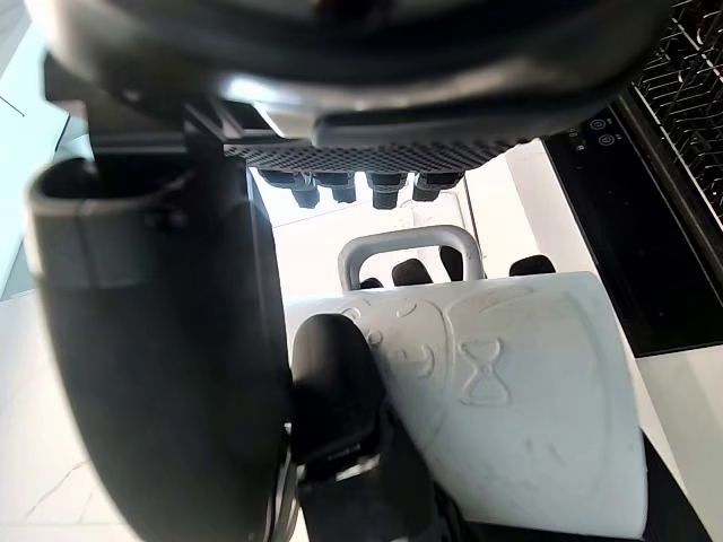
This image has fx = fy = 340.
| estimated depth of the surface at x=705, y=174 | 350 mm |
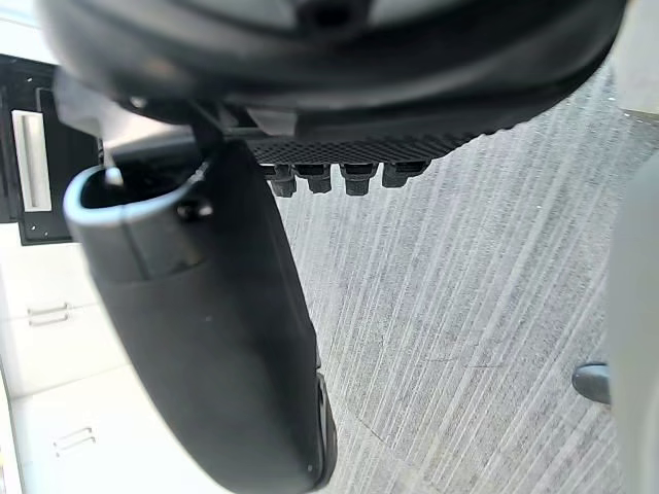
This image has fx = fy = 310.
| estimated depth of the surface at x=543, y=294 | 566 mm |
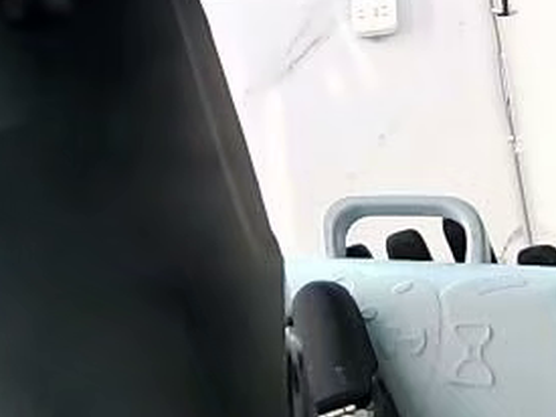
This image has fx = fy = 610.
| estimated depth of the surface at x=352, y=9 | 938 mm |
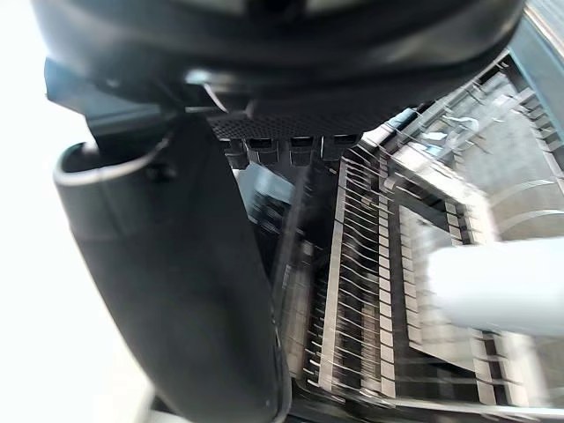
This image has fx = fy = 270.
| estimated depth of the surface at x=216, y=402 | 69 mm |
